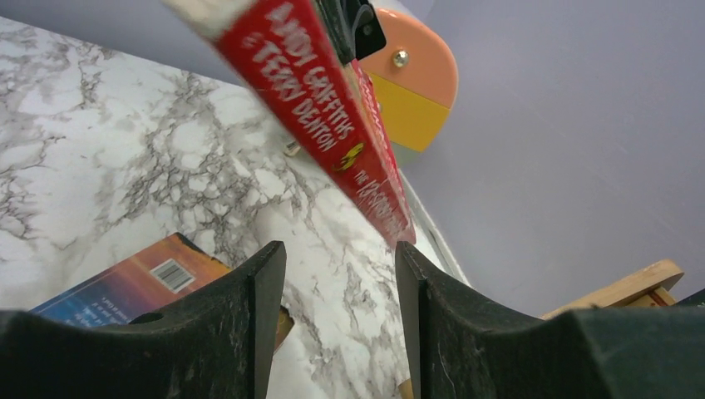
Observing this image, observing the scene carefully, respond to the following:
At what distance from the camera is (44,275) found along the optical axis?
11.19 inches

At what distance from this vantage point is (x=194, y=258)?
0.33 m

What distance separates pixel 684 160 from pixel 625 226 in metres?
0.08

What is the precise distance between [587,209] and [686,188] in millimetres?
91

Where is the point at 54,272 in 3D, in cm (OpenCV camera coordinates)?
(-24.5, 5.7, 28.9)

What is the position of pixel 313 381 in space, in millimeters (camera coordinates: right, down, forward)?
(-38, 161, 322)

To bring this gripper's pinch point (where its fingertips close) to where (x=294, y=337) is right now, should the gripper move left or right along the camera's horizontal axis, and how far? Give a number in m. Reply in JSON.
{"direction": "left", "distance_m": 0.051}

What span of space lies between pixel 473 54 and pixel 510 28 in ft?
0.23

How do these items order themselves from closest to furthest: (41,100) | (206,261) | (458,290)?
(458,290) < (206,261) < (41,100)

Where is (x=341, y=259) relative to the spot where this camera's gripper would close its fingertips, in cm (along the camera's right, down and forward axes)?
(-1.1, 5.4, 30.5)

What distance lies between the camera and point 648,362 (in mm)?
31

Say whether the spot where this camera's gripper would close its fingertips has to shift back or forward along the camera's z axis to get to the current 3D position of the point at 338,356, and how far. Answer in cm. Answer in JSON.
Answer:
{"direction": "forward", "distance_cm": 20.3}

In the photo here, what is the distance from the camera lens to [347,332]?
1.240 ft

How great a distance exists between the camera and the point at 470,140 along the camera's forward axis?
58.2 cm

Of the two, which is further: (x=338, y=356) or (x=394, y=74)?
(x=394, y=74)

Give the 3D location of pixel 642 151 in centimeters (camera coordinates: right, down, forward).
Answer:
(30.2, -5.3, 37.5)

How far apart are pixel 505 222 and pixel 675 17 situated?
285mm

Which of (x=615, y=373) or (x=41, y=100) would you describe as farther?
(x=41, y=100)

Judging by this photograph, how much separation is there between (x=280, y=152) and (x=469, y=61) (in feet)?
1.15

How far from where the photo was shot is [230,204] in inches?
17.14

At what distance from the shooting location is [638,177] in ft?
1.23

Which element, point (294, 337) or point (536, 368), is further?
point (294, 337)

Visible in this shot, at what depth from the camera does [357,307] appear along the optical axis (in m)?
0.41

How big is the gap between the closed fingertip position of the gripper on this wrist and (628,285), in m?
0.20

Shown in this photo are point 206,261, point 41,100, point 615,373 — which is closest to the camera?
point 615,373

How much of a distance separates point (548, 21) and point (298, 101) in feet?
1.81

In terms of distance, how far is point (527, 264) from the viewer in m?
0.47
